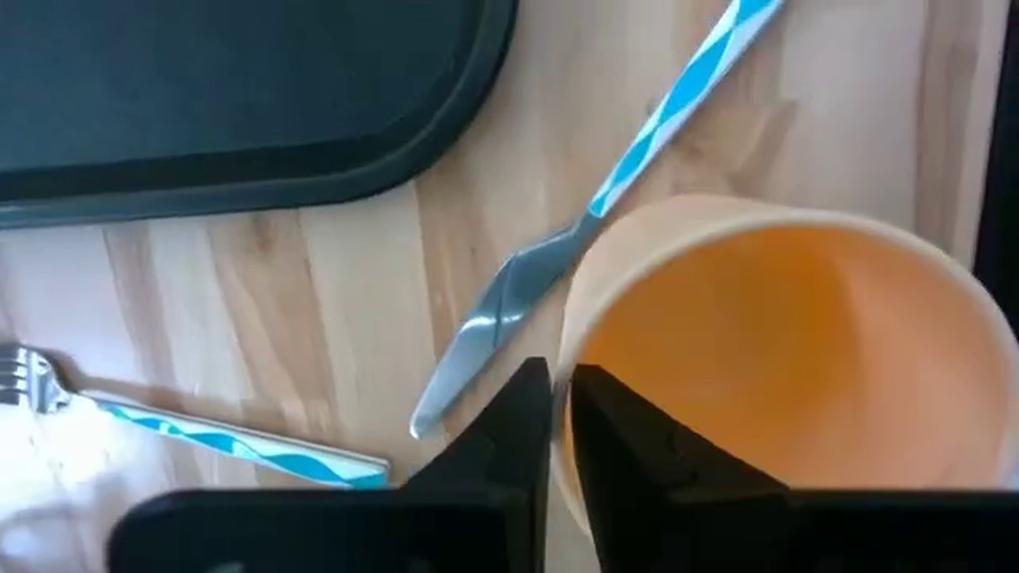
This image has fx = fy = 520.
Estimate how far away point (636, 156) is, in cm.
17.0
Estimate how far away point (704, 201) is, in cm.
16.4
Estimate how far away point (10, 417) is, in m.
0.230
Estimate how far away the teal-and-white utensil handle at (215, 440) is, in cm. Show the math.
Physical span: about 12.1 cm
Edge pixels: (120, 419), (386, 478)
Span in pixels = sqrt((386 - 120)^2 + (478 - 419)^2) = 272 px
Depth = focal length * physical span / span in pixels = 520 * 12.1 / 272 = 23.1 cm
